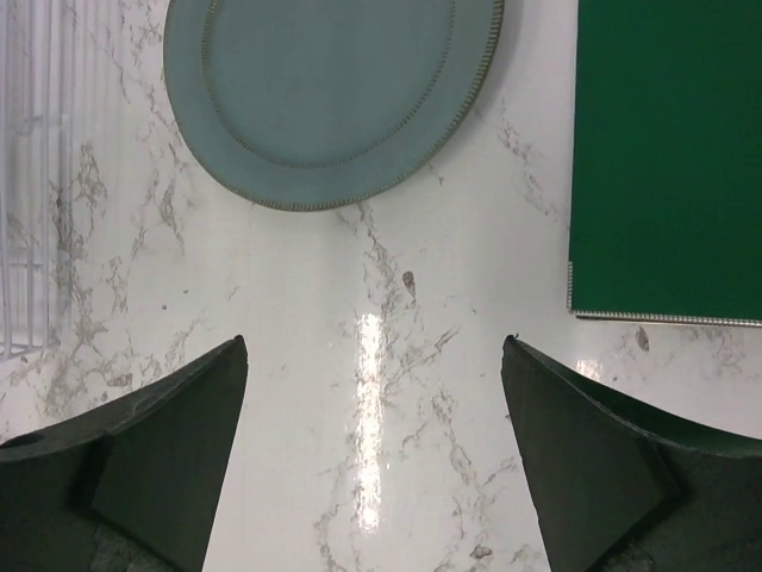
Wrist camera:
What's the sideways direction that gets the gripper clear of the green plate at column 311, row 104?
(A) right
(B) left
A
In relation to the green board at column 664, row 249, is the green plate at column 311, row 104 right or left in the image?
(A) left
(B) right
A
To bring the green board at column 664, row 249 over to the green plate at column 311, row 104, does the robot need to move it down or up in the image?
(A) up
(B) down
A
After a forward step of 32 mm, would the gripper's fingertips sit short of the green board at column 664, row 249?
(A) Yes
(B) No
A
